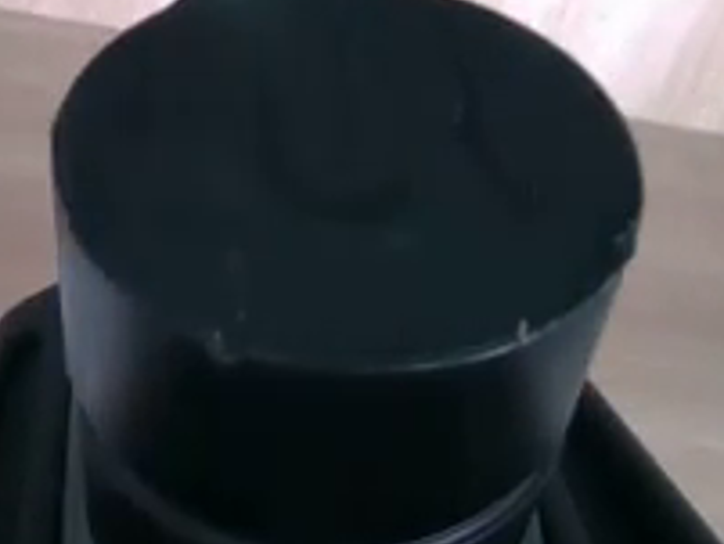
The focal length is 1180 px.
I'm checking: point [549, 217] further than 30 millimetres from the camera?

yep

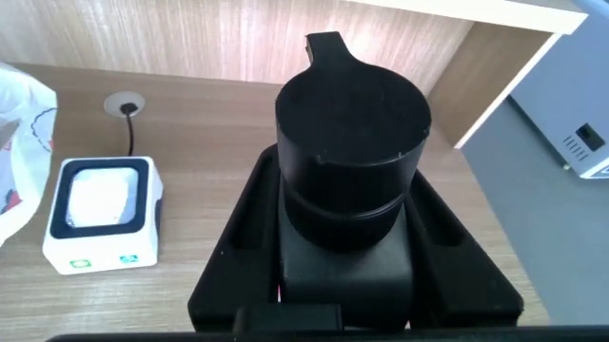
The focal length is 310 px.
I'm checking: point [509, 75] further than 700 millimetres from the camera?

nope

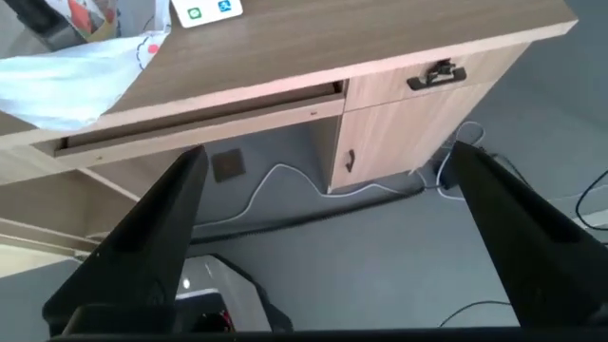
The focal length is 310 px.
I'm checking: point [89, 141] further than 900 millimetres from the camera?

nope

